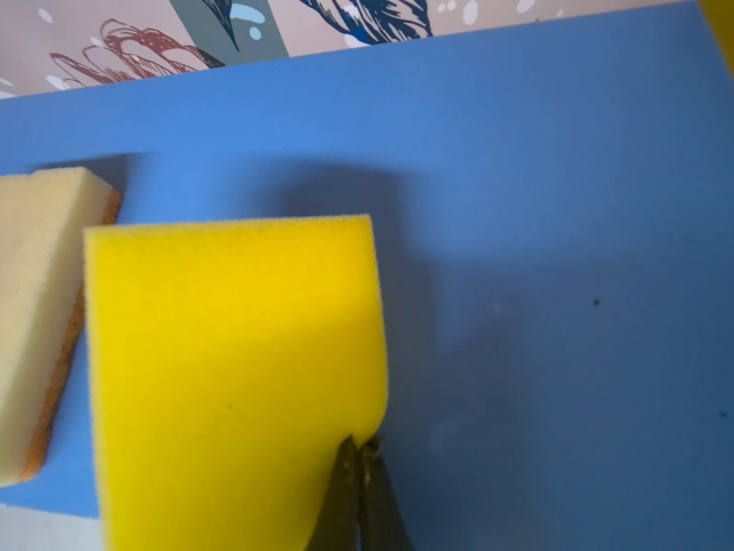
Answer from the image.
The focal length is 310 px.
Let me know the depth of point <63, 404>.
(A) 12.0 centimeters
(B) 6.0 centimeters
(A)
I need to know if point <321, 465> is closer than 4 centimeters to the camera.
(A) No
(B) Yes
(A)
Along the viewing direction, how far away is point <75, 239>?
(A) 25.3 centimeters
(B) 12.7 centimeters
(B)
please estimate depth for the pale yellow sponge located at <1, 324>
(A) 11.2 centimeters
(B) 16.0 centimeters
(A)
What's the distance to point <378, 115> from the camera position?
(A) 7.6 centimeters
(B) 14.1 centimeters
(B)
Need the farther of point <396, 483> and point <572, 113> from the camera.
(A) point <572, 113>
(B) point <396, 483>
(A)
How far off is the pale yellow sponge located at <1, 324> from point <378, 115>?
(A) 16.9 centimeters
(B) 10.9 centimeters
(A)
